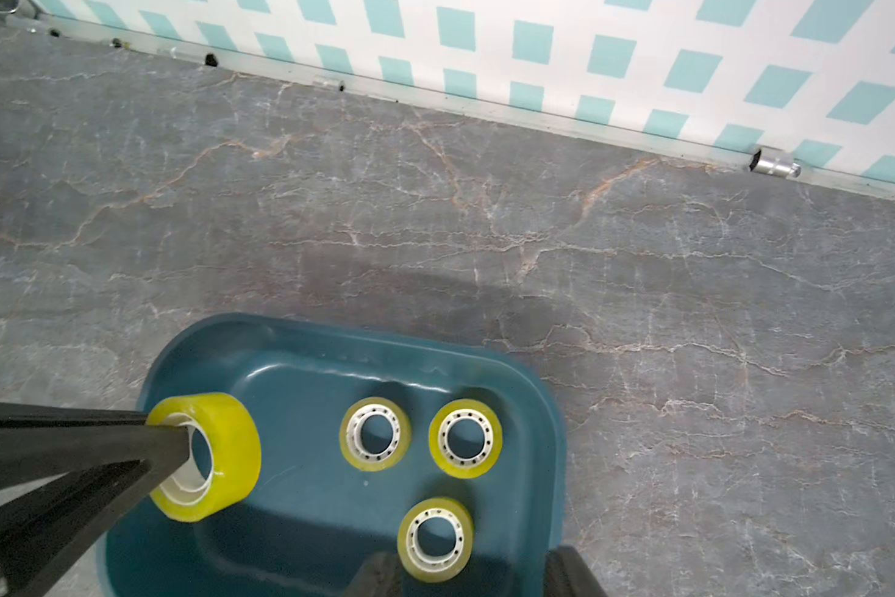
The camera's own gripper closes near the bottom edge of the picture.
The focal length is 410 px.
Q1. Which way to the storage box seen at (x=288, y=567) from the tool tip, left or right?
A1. left

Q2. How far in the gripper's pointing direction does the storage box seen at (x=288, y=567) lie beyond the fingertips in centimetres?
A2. 11.7

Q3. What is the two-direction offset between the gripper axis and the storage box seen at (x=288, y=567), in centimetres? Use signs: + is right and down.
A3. (-12.2, 14.7)

